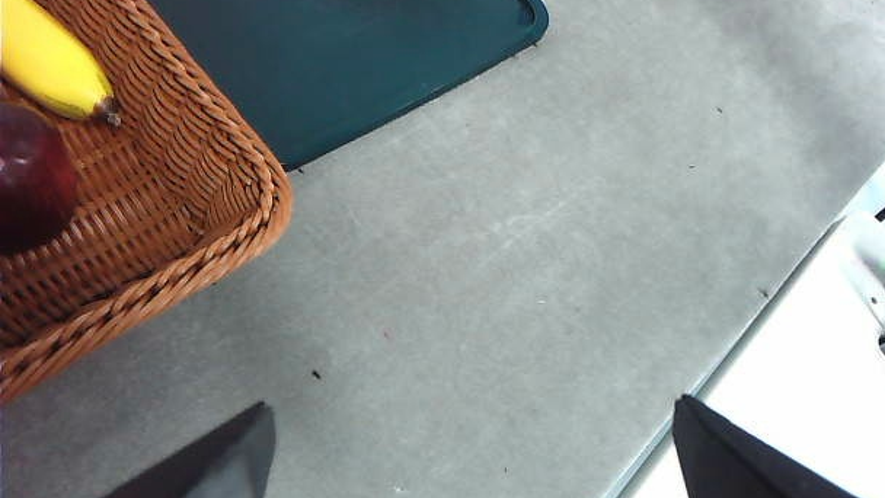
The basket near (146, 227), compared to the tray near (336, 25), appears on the left side in the image.
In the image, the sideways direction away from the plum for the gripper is right.
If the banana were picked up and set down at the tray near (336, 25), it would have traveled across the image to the right.
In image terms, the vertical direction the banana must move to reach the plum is down.
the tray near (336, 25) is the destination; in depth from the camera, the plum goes farther
